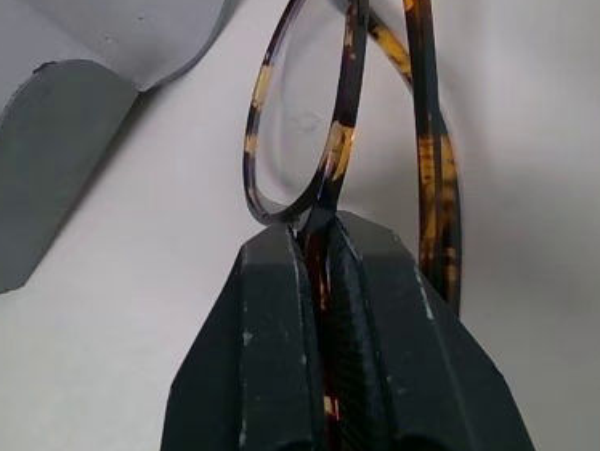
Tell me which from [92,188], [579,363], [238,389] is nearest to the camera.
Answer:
[238,389]

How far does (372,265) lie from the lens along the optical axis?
7.5cm

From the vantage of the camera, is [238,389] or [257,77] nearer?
[238,389]

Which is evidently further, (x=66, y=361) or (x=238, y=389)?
(x=66, y=361)

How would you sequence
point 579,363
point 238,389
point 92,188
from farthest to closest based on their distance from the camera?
1. point 92,188
2. point 579,363
3. point 238,389

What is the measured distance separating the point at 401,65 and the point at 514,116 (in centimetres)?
2.5

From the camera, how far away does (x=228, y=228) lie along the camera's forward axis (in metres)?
0.14

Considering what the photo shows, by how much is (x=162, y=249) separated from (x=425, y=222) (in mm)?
58

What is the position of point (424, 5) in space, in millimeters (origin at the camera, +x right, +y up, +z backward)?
(22, 39, -112)

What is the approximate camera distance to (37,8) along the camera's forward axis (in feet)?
0.54

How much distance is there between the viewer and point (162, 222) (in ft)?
0.46

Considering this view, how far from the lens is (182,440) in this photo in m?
0.06

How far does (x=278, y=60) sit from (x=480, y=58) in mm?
44

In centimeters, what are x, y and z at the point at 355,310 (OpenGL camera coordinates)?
(0.6, -0.9, -7.2)

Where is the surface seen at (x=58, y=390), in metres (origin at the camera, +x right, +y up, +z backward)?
(-0.052, -0.036, -0.136)

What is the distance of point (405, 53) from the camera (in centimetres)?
13.4

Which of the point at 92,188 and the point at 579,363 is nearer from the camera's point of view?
the point at 579,363

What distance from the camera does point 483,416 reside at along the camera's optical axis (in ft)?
0.21

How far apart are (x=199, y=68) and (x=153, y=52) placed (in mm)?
13

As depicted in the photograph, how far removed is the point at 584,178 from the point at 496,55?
0.03 meters

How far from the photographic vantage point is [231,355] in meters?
0.07

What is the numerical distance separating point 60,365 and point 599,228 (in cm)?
11.2

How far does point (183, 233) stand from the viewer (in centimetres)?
13.8
